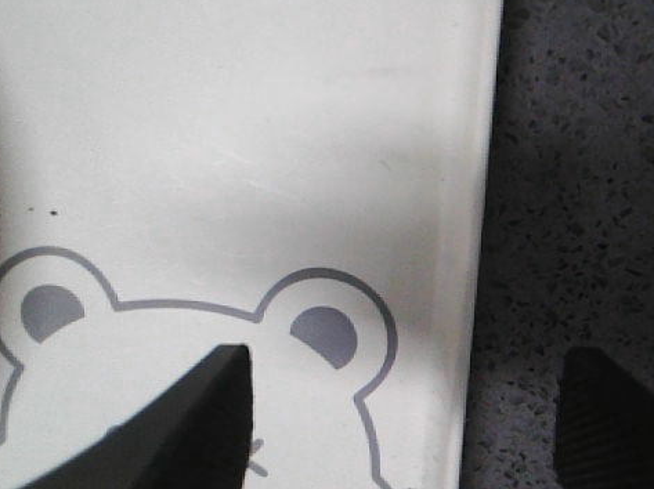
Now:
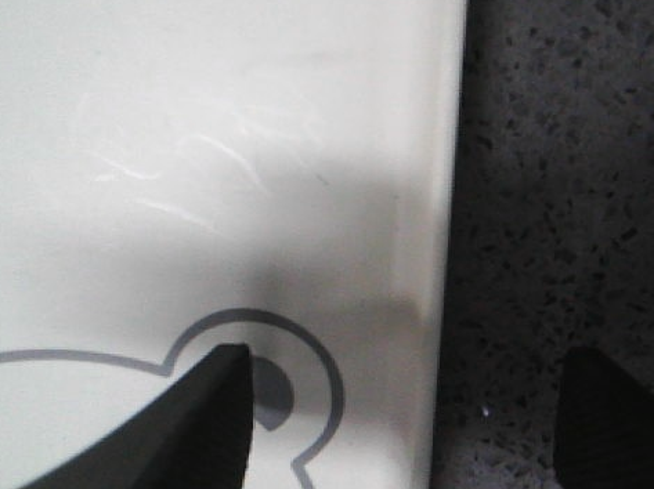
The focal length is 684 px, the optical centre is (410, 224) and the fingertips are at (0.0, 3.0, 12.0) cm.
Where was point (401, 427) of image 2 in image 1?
[443, 368]
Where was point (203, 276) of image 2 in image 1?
[290, 242]
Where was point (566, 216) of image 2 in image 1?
[576, 197]
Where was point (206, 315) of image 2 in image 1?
[291, 273]
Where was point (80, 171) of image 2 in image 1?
[200, 158]
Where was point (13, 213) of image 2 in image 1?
[145, 190]
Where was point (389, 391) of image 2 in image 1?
[434, 338]
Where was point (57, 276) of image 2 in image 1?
[176, 241]
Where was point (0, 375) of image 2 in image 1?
[126, 320]
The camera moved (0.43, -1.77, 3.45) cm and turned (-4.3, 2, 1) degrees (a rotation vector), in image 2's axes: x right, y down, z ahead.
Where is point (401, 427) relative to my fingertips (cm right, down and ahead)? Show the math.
Match in image 1: (443, 368)
Lens distortion: small
Without the rotation = (443, 368) rotated by (4.3, -2, -1) degrees = (421, 315)
Disparity in y = 315 - 427 = -112 px
Pixels from centre = 315 - 224 = 91 px
Depth = (focal length × move down - pixels from centre × move ahead) / disparity = (684 × (-1.77) - 91 × 3.45) / (-112) = (-1210.68 - 313.95) / (-112) = -1524.63 / (-112) = 13.6 cm
Right of the camera = (x - centre x) × depth / focal length = (401 - 410) × 13.6 / 684 = -0.2 cm
Down from the camera = (y - centre y) × depth / focal length = (427 - 224) × 13.6 / 684 = 4.0 cm
From the fingertips = (right, down, depth) - fingertips = (-0.2, 4.0, 13.6) - (0.0, 3.0, 12.0) = (-0.2, 1.0, 1.6) cm
If I closed now, would that point be between the fingertips? maybe
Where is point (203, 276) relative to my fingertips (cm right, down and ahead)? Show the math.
Match in image 1: (290, 242)
Lens distortion: small
Without the rotation = (290, 242) rotated by (4.3, -2, -1) degrees = (265, 193)
Disparity in y = 193 - 276 = -83 px
Pixels from centre = 193 - 224 = -31 px
Depth = (focal length × move down - pixels from centre × move ahead) / disparity = (684 × (-1.77) - (-31) × 3.45) / (-83) = (-1210.68 - (-106.95)) / (-83) = -1103.73 / (-83) = 13.3 cm
Right of the camera = (x - centre x) × depth / focal length = (203 - 410) × 13.3 / 684 = -4.0 cm
Down from the camera = (y - centre y) × depth / focal length = (276 - 224) × 13.3 / 684 = 1.0 cm
From the fingertips = (right, down, depth) - fingertips = (-4.0, 1.0, 13.3) - (0.0, 3.0, 12.0) = (-4.0, -2.0, 1.3) cm
If I closed now, would that point be between the fingertips? no
